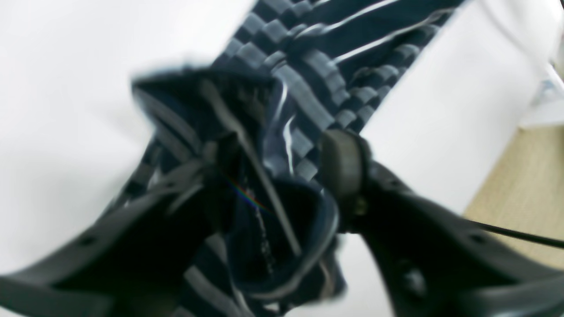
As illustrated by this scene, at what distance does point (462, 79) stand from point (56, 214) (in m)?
0.40

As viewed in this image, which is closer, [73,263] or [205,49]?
[73,263]

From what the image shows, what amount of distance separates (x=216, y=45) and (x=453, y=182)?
0.26 m

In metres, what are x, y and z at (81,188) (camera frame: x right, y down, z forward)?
(-0.182, 0.024, 0.210)

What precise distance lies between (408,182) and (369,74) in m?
0.11

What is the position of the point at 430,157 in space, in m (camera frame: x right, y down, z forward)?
(0.141, -0.004, 0.234)

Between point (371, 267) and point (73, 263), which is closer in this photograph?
point (73, 263)

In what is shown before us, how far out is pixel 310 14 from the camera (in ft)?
0.70

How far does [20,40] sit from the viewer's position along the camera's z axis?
0.20m

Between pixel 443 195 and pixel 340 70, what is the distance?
0.518 ft

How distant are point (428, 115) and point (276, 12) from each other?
0.17 metres

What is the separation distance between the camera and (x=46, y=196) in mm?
209

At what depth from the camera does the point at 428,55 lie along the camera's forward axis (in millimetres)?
232

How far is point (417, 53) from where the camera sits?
0.22 m

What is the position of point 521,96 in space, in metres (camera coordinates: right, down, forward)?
(0.245, -0.068, 0.247)

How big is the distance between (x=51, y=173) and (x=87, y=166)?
0.03 metres

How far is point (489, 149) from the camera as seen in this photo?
242 mm

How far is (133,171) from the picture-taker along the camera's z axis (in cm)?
21.1

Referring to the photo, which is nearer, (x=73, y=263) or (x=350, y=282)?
(x=73, y=263)

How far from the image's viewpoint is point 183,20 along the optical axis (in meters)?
0.21

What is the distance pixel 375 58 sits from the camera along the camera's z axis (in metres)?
0.22
